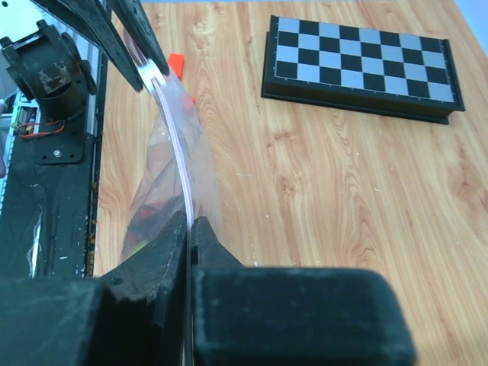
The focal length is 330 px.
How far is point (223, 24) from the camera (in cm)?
62.2
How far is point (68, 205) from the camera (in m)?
0.456
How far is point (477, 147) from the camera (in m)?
0.523
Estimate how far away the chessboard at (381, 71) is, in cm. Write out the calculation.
True span ≈ 31.9 cm
Edges: (265, 55), (458, 83)
Span in the image = √((458 - 265)² + (83 - 55)²) = 195 px
Distance from the camera = focal length · true span / span in the image = 330 · 31.9 / 195 = 54.0 cm
